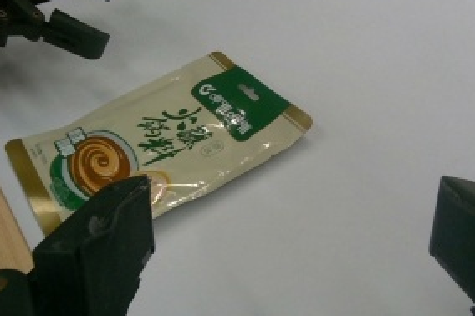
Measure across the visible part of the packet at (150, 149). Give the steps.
Real size ≈ 18.3 cm
Edges: (30, 202), (277, 94)
Apparent size = √((277 − 30)² + (202 − 94)²) = 270 px
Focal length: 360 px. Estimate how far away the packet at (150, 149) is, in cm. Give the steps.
Depth = focal length × real size / apparent size = 360 × 18.3 / 270 = 24.4 cm
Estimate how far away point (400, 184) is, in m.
0.24
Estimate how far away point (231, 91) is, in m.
0.28
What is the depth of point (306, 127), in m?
0.25
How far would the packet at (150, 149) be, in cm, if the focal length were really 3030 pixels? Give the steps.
Depth = focal length × real size / apparent size = 3030 × 18.3 / 270 = 205.4 cm
